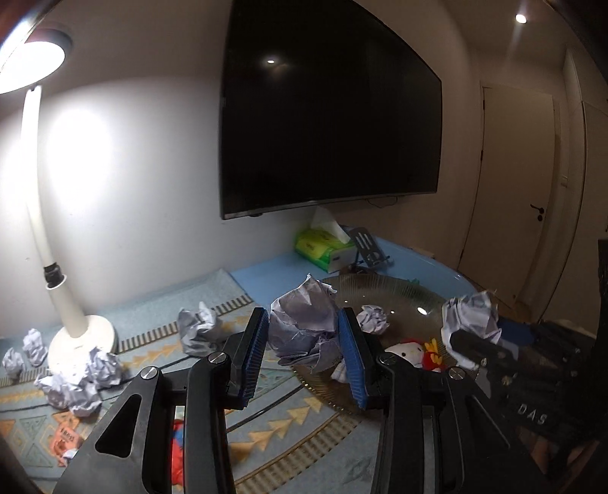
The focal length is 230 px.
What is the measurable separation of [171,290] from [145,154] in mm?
266

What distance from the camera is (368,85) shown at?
0.43 meters

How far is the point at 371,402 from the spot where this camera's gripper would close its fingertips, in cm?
7.3

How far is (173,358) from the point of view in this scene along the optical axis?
0.907ft

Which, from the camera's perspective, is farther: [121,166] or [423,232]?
[423,232]

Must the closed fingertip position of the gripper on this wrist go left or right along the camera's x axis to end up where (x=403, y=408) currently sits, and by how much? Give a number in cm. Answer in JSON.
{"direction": "right", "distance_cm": 2.9}

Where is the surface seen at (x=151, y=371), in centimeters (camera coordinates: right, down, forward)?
(-5.2, 4.1, 6.1)

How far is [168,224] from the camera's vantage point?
14.97 inches

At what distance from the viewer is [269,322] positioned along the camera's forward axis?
0.392 ft

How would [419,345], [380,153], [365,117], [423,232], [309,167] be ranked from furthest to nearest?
[423,232]
[380,153]
[365,117]
[309,167]
[419,345]

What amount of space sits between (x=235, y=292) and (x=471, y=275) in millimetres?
2556

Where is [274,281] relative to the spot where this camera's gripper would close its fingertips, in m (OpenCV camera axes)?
(-0.055, 0.024, 0.353)

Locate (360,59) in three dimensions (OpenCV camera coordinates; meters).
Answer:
(0.134, -0.445, 0.387)

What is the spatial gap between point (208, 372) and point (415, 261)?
48.1 cm

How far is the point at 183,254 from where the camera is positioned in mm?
419

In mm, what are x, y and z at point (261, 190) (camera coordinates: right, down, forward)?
(-65, -102, 368)

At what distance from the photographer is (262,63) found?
0.28m

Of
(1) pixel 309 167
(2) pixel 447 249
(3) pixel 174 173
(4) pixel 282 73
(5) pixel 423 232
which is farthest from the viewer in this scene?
(2) pixel 447 249

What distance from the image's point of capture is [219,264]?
0.48m

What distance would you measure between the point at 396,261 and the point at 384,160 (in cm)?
27.3

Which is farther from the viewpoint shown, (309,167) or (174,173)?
(309,167)

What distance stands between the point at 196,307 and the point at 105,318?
183 mm

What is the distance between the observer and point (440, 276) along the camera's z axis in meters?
0.42

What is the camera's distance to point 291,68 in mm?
309

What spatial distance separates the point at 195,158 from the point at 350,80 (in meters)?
0.36

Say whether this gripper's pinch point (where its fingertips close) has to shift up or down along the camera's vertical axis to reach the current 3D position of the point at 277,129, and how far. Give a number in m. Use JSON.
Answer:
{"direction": "up", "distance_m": 0.237}

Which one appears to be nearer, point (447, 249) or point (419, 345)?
point (419, 345)
